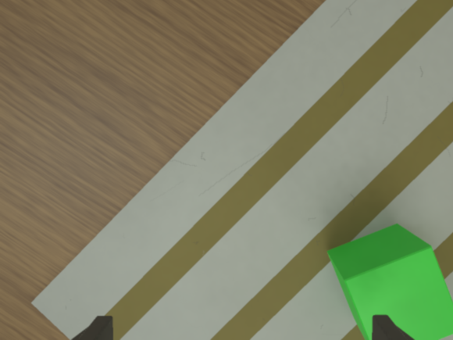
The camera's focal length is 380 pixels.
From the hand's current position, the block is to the right.
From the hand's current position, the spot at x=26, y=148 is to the left.
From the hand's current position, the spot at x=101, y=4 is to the left.
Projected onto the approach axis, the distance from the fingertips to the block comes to 2 cm.
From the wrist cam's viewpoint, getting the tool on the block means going up.
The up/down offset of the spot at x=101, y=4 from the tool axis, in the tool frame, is 14 cm up.
